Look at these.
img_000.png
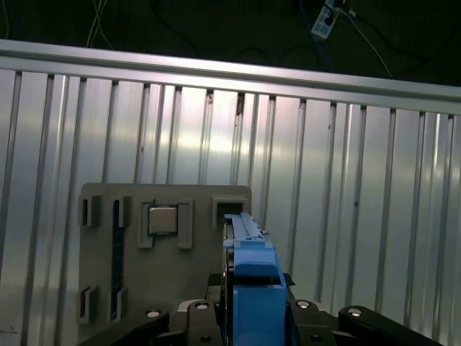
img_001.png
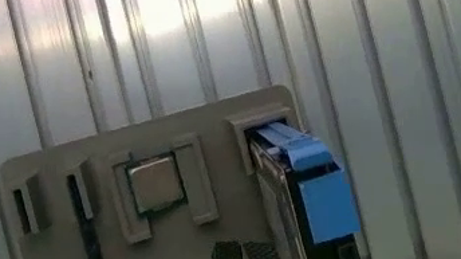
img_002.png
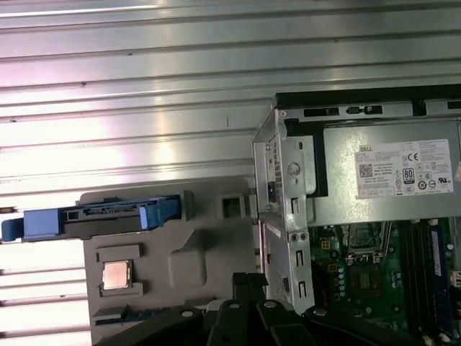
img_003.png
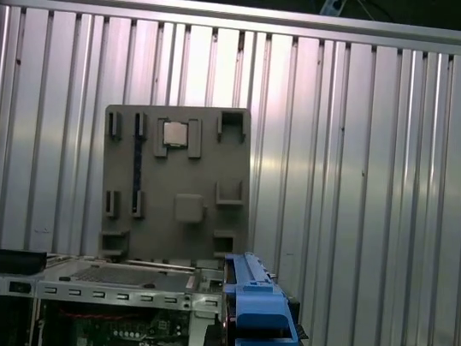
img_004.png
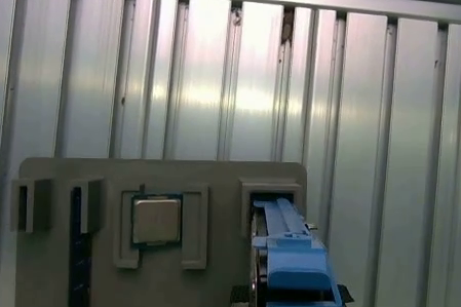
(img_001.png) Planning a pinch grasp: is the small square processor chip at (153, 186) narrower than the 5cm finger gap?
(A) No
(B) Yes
B

